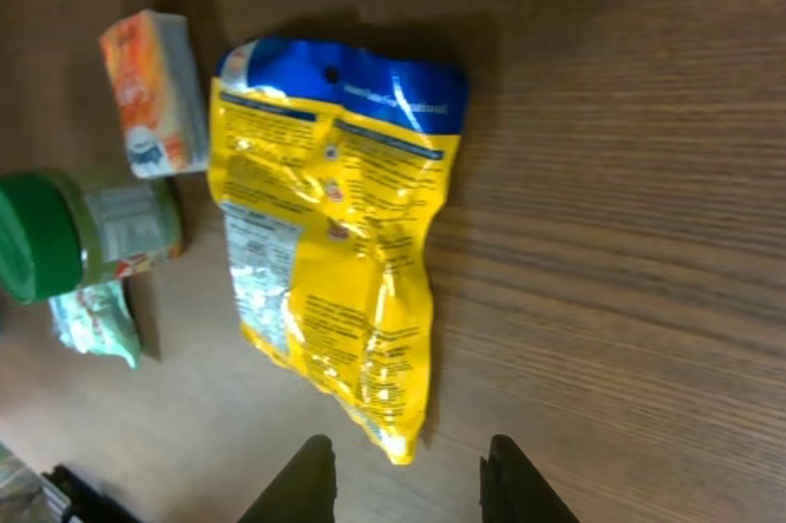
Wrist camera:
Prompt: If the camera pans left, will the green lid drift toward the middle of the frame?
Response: Yes

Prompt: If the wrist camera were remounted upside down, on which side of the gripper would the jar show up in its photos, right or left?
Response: Right

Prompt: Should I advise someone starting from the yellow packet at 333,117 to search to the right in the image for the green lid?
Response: No

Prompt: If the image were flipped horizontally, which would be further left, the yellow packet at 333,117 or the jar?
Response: The yellow packet

